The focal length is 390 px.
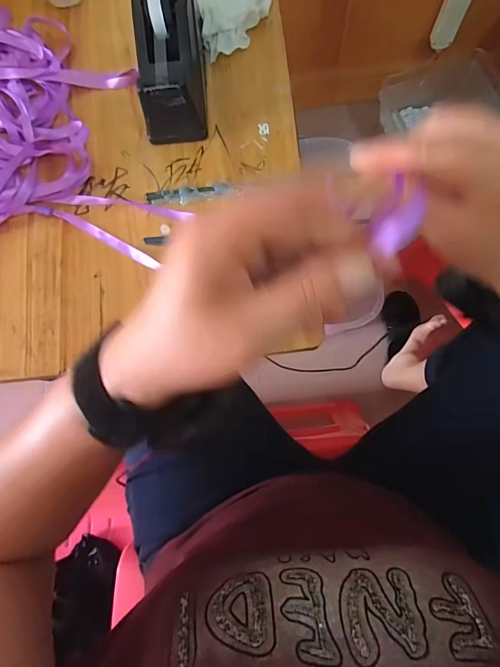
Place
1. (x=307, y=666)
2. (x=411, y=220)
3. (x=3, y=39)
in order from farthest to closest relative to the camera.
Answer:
(x=3, y=39), (x=307, y=666), (x=411, y=220)

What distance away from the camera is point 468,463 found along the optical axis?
575mm

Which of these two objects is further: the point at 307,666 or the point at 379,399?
the point at 379,399

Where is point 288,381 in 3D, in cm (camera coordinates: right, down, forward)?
(11.0, 13.3, 109.6)

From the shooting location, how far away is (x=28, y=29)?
414 millimetres

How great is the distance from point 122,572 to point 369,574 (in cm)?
41.7

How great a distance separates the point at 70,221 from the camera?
384mm

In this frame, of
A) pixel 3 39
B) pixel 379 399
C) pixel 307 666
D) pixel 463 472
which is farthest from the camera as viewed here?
pixel 379 399

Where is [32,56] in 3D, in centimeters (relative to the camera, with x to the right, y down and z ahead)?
(-23.5, -30.1, 41.8)

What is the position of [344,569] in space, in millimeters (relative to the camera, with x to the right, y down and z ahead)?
(61, 149, 252)

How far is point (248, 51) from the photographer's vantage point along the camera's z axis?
1.351 feet

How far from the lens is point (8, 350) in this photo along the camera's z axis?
368 mm

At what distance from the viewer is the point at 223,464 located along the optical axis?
493 mm

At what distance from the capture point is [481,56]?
1.030 metres

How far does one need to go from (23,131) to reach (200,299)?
35.8 cm

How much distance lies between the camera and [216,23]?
402 mm

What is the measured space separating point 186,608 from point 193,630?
0.016 meters

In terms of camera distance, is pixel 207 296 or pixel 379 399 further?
pixel 379 399

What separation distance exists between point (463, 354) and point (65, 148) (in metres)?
0.593

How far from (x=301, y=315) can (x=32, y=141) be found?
37.4 centimetres

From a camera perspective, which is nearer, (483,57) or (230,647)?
(230,647)

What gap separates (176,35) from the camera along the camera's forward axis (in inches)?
13.75

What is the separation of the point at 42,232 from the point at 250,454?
1.153 ft
